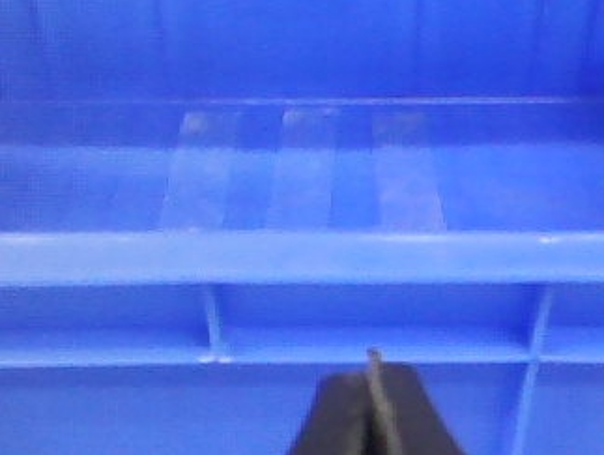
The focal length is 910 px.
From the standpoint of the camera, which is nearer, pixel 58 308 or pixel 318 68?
pixel 58 308

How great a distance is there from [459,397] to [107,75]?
1.126 feet

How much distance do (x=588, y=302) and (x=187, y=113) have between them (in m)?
0.343

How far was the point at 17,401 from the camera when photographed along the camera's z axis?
0.674 feet

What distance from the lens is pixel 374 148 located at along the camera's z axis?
1.516 feet

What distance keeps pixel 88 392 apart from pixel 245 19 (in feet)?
0.984

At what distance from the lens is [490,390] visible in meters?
0.198

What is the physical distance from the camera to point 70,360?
7.41 inches

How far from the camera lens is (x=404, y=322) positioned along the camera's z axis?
0.186 m

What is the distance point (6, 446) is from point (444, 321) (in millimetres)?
105

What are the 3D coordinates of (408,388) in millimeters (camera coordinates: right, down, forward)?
(12, 19, 107)

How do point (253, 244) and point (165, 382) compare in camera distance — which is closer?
point (253, 244)

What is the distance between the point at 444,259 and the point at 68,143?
1.134 feet

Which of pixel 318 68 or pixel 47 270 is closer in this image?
pixel 47 270

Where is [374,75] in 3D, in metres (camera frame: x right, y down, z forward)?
(0.039, -0.081, 0.484)

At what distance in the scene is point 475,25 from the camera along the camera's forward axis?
1.516 feet

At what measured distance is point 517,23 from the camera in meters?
0.460

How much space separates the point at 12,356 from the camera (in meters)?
0.189

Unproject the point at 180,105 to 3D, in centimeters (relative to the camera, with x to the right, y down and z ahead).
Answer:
(-6.5, -6.6, 49.6)

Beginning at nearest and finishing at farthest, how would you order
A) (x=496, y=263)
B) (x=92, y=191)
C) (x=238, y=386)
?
(x=496, y=263) < (x=238, y=386) < (x=92, y=191)

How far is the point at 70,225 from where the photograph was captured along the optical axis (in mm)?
427

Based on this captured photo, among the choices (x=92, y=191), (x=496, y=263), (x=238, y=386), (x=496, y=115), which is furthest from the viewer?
(x=496, y=115)

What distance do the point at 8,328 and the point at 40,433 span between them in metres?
0.035
